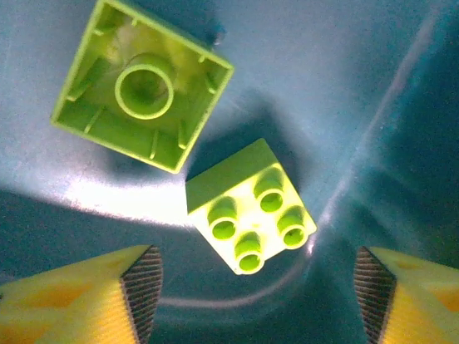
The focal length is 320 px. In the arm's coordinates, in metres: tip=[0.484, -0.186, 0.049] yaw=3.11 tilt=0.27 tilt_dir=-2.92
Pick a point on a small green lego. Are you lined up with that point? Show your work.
Small green lego: pixel (245, 206)
Where the gripper would land: (249, 239)
Error right in the image ≈ 0.000 m
Error up in the image ≈ 0.012 m
Image right, in the arm's axes = (cos(yaw), sin(yaw)) = (cos(3.11), sin(3.11)) = (-1.000, 0.032)
Image up, in the arm's axes = (-sin(yaw), cos(yaw)) = (-0.032, -1.000)
Move = error right × image right + error up × image up = 0.000 × (-1.000, 0.032) + 0.012 × (-0.032, -1.000) = (0.000, -0.012) m
New position = tip + move = (0.484, -0.186) + (0.000, -0.012) = (0.484, -0.198) m
Distance to move = √(0.000² + (-0.012)²) = 0.012 m
Lined up (within 0.02 m)? 0.012 < 0.02, so yes
